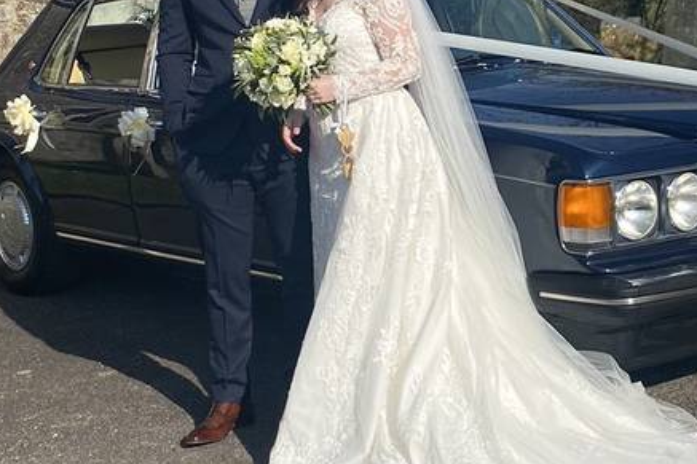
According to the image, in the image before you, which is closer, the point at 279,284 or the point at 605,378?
the point at 605,378

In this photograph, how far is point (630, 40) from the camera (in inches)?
673

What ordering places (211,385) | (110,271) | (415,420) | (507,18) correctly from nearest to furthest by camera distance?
(415,420), (211,385), (507,18), (110,271)

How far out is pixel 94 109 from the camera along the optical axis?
799 centimetres

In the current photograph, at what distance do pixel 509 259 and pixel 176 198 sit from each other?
228cm

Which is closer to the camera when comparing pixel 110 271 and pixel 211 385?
pixel 211 385

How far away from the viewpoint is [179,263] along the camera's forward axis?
24.9ft

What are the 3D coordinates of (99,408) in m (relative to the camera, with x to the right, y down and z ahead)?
(-1.06, 0.76, 6.76)

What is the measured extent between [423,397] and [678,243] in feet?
3.78

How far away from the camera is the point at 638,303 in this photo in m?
5.51

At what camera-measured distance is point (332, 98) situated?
18.6 feet

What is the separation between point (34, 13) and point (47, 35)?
8270 mm

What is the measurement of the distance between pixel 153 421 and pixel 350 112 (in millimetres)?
1650

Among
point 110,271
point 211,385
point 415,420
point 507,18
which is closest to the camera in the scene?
point 415,420

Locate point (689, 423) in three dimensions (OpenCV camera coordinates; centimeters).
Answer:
(123, 69, 555)

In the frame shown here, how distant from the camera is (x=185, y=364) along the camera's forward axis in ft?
24.3

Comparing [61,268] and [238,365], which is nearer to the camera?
[238,365]

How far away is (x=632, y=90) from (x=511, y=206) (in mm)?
1194

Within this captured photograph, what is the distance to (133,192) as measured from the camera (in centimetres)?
771

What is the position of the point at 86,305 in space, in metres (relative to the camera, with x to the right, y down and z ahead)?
(-1.43, 0.41, 8.72)

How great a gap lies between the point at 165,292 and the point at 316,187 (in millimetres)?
3243

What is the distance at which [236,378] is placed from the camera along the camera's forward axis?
617 centimetres

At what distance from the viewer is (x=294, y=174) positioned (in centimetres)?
615
